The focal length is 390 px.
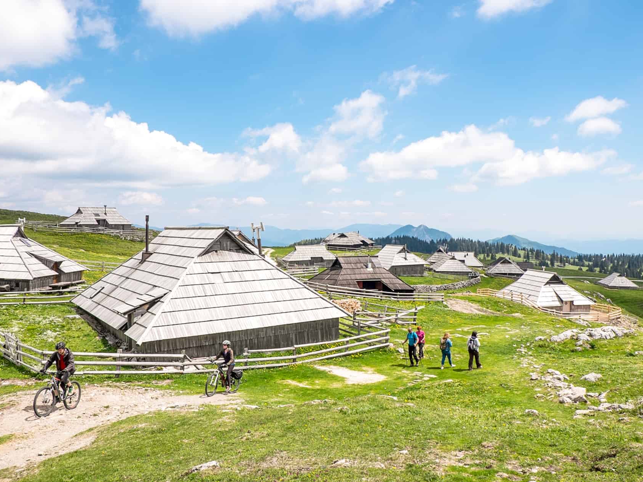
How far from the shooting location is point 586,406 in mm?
13119

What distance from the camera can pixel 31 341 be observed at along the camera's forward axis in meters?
23.7

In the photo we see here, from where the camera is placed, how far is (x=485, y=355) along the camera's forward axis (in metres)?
24.1

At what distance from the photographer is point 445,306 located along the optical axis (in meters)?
44.5

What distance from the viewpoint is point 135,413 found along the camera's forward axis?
14.5m

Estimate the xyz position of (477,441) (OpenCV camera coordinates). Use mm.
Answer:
(4219, 5438, 10465)

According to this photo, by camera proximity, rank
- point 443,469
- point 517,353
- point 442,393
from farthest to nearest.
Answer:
point 517,353 > point 442,393 > point 443,469

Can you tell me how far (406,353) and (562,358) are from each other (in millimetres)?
8735

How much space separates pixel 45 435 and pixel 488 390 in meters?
16.3

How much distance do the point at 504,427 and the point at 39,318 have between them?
30.8 meters

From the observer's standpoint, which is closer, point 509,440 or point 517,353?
point 509,440

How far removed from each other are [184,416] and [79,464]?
12.3ft

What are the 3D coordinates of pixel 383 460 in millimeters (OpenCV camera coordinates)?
(1535, 5462, 9663)

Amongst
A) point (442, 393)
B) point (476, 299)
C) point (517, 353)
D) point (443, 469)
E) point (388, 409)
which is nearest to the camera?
point (443, 469)

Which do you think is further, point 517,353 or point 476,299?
point 476,299

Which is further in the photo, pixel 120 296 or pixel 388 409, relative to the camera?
pixel 120 296

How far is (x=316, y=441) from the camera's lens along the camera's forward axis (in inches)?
437

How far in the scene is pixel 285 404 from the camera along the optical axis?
1550cm

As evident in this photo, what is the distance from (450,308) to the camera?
43574 mm

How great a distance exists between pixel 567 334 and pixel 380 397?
1666cm

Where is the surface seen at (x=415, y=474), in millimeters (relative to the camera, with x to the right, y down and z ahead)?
(2140, 5296, 8793)

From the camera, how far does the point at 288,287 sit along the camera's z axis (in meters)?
26.8

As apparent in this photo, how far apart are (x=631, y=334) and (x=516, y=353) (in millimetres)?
8106
